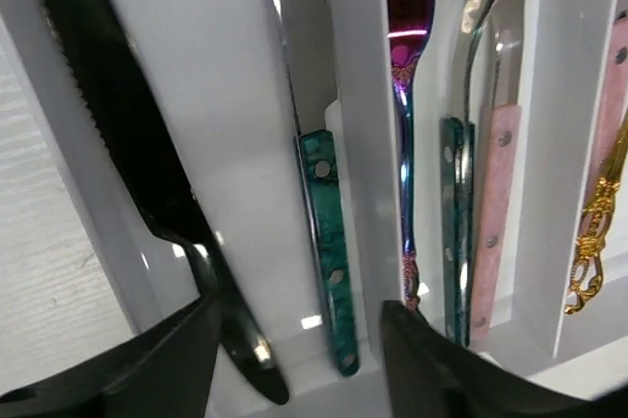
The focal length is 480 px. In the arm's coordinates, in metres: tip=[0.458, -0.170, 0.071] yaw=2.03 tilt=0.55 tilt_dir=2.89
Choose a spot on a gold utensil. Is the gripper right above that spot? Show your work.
Gold utensil: at (610, 185)
Where the gripper would land: (266, 255)
Error right in the image ≈ 0.149 m
Error up in the image ≈ 0.015 m
Image right, in the arm's axes = (cos(yaw), sin(yaw)) = (cos(2.03), sin(2.03)) = (-0.443, 0.896)
Image up, in the arm's axes = (-sin(yaw), cos(yaw)) = (-0.896, -0.443)
Move = error right × image right + error up × image up = 0.149 × (-0.443, 0.896) + 0.015 × (-0.896, -0.443) = (-0.079, 0.127) m
Goal = tip + move = (0.458, -0.170) + (-0.079, 0.127) = (0.379, -0.043) m
Distance to move = √((-0.079)² + 0.127²) = 0.150 m
Lined up (within 0.02 m)? 0.150 ≥ 0.02, so no
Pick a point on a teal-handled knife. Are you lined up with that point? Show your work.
Teal-handled knife: at (329, 246)
Where the gripper would land: (266, 255)
Error right in the image ≈ 0.023 m
Error up in the image ≈ 0.002 m
Image right, in the arm's axes = (cos(yaw), sin(yaw)) = (cos(2.03), sin(2.03)) = (-0.443, 0.896)
Image up, in the arm's axes = (-sin(yaw), cos(yaw)) = (-0.896, -0.443)
Move = error right × image right + error up × image up = 0.023 × (-0.443, 0.896) + 0.002 × (-0.896, -0.443) = (-0.012, 0.020) m
Goal = tip + move = (0.458, -0.170) + (-0.012, 0.020) = (0.446, -0.150) m
Distance to move = √((-0.012)² + 0.020²) = 0.023 m
Lined up (within 0.02 m)? 0.023 ≥ 0.02, so no
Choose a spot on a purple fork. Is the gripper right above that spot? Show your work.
Purple fork: at (406, 100)
Where the gripper would land: (266, 255)
Error right in the image ≈ 0.049 m
Error up in the image ≈ 0.055 m
Image right, in the arm's axes = (cos(yaw), sin(yaw)) = (cos(2.03), sin(2.03)) = (-0.443, 0.896)
Image up, in the arm's axes = (-sin(yaw), cos(yaw)) = (-0.896, -0.443)
Move = error right × image right + error up × image up = 0.049 × (-0.443, 0.896) + 0.055 × (-0.896, -0.443) = (-0.071, 0.020) m
Goal = tip + move = (0.458, -0.170) + (-0.071, 0.020) = (0.387, -0.150) m
Distance to move = √((-0.071)² + 0.020²) = 0.074 m
Lined up (within 0.02 m)? 0.074 ≥ 0.02, so no
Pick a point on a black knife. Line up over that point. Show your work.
Black knife: at (140, 149)
Where the gripper would land: (266, 255)
Error right in the image ≈ -0.038 m
Error up in the image ≈ 0.045 m
Image right, in the arm's axes = (cos(yaw), sin(yaw)) = (cos(2.03), sin(2.03)) = (-0.443, 0.896)
Image up, in the arm's axes = (-sin(yaw), cos(yaw)) = (-0.896, -0.443)
Move = error right × image right + error up × image up = -0.038 × (-0.443, 0.896) + 0.045 × (-0.896, -0.443) = (-0.023, -0.054) m
Goal = tip + move = (0.458, -0.170) + (-0.023, -0.054) = (0.435, -0.224) m
Distance to move = √((-0.023)² + (-0.054)²) = 0.059 m
Lined up already (within 0.02 m)? 0.059 ≥ 0.02, so no
